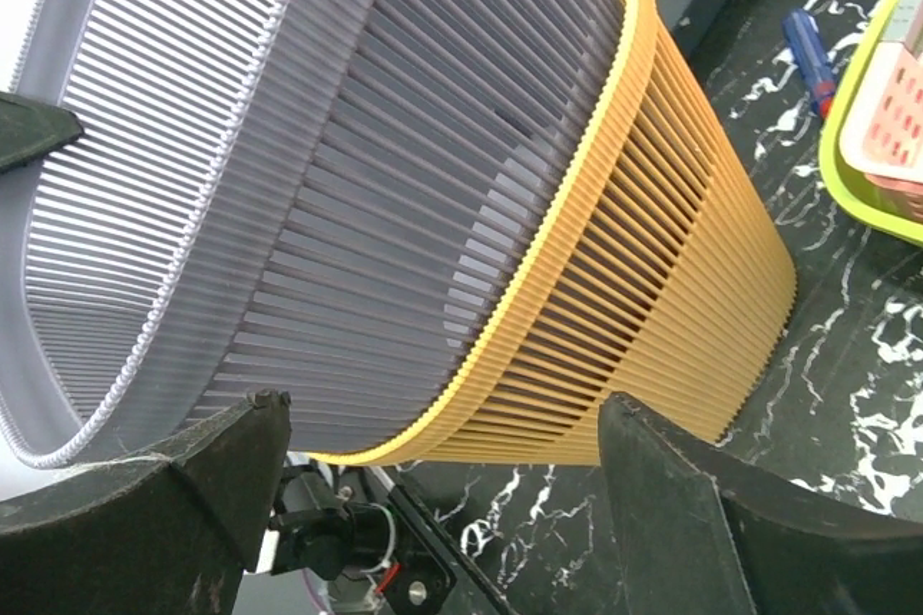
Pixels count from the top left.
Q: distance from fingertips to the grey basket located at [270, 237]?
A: 6.3 centimetres
